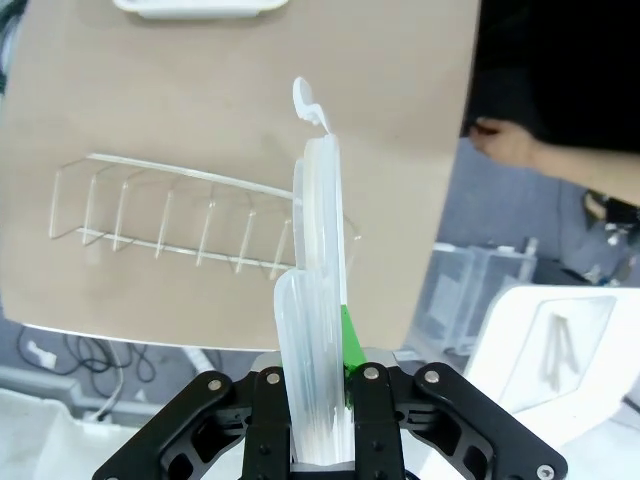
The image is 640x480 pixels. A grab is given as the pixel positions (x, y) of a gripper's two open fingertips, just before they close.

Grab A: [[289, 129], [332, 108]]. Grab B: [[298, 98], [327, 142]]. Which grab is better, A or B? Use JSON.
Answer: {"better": "A", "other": "finger_hits_object"}

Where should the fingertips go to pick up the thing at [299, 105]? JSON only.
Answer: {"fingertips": [[284, 117], [329, 104]]}

